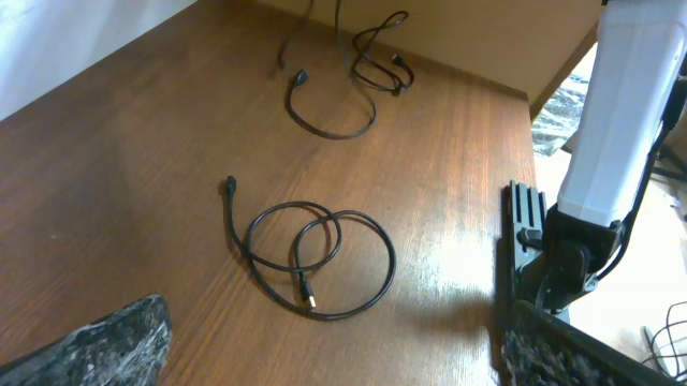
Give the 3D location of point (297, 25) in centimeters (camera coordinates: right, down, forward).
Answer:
(-11.0, -40.2, 82.9)

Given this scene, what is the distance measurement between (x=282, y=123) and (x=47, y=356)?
560 mm

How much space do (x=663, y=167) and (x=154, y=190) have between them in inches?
112.61

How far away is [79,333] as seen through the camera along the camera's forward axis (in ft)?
0.227

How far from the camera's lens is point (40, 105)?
52.0cm

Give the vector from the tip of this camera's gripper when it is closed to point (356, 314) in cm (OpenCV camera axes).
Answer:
(1.6, 11.0, 31.8)

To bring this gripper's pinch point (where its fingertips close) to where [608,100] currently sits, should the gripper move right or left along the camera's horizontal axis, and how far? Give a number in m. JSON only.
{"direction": "right", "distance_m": 0.233}

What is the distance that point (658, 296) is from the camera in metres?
1.504

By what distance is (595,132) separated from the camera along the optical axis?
32.1 centimetres

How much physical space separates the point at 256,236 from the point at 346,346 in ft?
0.579

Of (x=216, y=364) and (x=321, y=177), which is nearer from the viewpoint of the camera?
(x=216, y=364)

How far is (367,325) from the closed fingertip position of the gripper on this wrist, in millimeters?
335

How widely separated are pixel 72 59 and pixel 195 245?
403 millimetres

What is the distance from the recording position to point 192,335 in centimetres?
36.5

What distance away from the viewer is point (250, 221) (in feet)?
1.524

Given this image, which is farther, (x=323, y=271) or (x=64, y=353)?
(x=323, y=271)

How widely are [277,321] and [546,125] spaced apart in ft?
6.878

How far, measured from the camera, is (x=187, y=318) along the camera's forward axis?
0.374 metres

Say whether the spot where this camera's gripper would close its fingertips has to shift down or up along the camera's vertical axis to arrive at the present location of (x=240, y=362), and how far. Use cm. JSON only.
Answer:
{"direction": "down", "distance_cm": 14.1}

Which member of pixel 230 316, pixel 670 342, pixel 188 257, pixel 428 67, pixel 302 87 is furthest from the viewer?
pixel 670 342

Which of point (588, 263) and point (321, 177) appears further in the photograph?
point (321, 177)

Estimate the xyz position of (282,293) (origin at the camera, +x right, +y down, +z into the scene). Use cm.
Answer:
(-7.2, 11.8, 41.2)

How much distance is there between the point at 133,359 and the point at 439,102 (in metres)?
0.737

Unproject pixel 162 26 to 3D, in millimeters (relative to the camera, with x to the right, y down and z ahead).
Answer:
(-375, -346, 713)

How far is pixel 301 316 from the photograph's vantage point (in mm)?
399

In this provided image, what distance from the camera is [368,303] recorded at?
0.421m

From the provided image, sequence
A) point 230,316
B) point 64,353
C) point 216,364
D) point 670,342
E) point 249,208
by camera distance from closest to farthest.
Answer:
point 64,353 → point 216,364 → point 230,316 → point 249,208 → point 670,342
